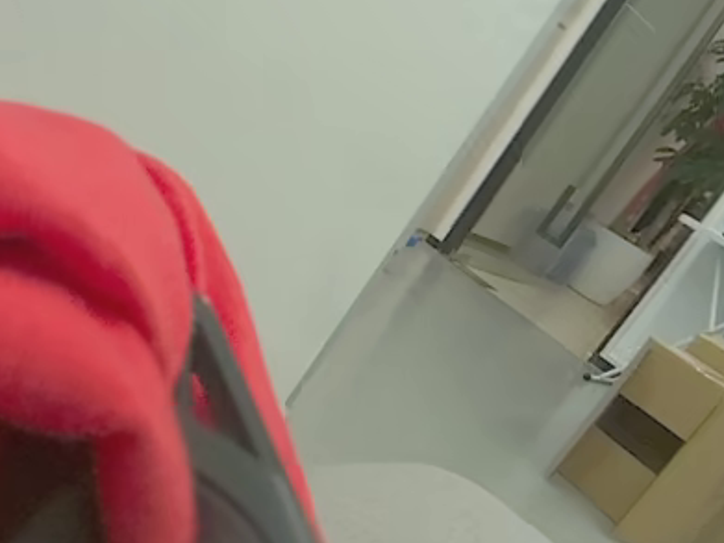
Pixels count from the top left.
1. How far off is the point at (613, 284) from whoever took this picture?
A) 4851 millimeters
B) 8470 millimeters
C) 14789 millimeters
A) 4851 millimeters
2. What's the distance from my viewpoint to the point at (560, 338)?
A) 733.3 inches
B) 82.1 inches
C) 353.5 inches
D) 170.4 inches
D) 170.4 inches
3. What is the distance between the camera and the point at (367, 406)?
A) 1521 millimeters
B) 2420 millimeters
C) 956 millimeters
B) 2420 millimeters
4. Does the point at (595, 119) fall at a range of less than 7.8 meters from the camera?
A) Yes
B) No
A) Yes
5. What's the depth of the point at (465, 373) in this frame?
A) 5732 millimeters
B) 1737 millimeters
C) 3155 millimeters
C) 3155 millimeters
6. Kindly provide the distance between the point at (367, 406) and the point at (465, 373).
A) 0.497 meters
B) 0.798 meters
B) 0.798 meters
